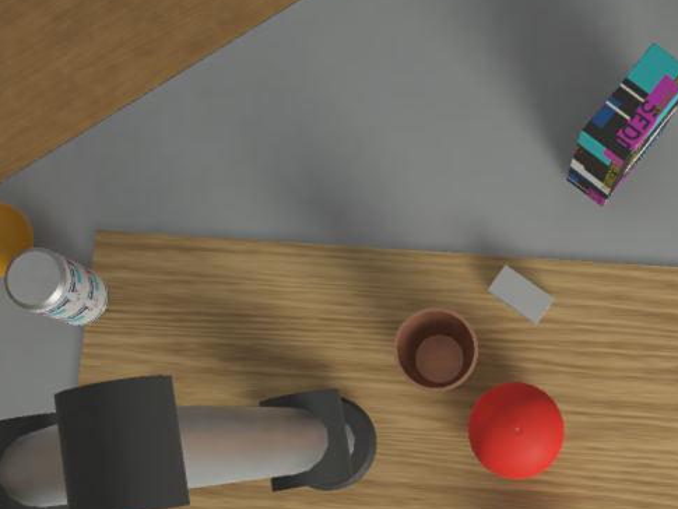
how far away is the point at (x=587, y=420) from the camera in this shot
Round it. From the lens, the point at (x=587, y=420) is about 114 centimeters away.
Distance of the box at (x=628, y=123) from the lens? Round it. From where the picture was taken, the box at (x=628, y=123) is about 100 centimeters away.
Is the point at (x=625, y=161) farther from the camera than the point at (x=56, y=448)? yes
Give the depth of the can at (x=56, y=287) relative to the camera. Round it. The picture puts the can at (x=56, y=287) at a depth of 108 centimeters.
